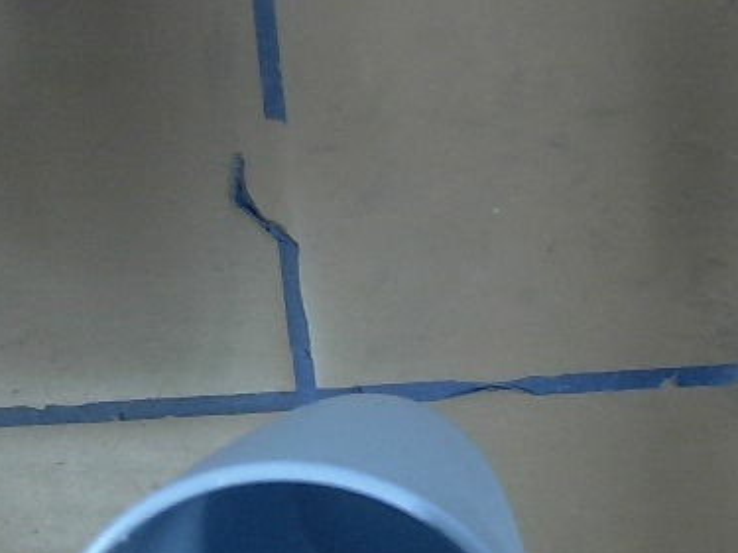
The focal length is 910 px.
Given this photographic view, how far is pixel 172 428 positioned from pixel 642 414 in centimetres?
23.1

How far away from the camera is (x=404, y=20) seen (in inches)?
16.45

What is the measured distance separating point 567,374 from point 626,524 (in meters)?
0.08

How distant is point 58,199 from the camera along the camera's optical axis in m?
0.45

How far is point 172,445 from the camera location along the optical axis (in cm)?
46.1

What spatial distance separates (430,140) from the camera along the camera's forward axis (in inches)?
16.66

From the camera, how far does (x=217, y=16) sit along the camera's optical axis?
1.411 feet

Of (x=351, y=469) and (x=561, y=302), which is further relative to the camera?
(x=561, y=302)

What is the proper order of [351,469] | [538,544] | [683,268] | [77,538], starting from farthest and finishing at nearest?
[77,538] > [538,544] > [683,268] > [351,469]

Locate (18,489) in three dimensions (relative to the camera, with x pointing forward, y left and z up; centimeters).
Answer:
(47.5, 17.5, -10.8)

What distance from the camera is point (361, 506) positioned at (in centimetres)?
23.4

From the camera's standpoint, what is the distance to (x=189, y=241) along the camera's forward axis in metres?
0.45

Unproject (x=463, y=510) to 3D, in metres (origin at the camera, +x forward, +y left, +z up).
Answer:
(0.145, -0.015, -0.038)

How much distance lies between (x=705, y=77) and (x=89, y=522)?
0.37 m

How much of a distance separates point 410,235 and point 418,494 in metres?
0.30

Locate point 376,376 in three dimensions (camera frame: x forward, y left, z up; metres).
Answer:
(0.441, -0.004, -0.049)

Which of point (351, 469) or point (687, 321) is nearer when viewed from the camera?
point (351, 469)

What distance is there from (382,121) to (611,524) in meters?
0.22

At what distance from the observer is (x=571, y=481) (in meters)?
0.43

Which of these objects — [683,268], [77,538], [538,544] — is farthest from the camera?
[77,538]

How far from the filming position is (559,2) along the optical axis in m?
0.41

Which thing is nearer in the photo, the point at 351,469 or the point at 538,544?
the point at 351,469

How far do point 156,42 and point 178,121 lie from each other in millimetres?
36
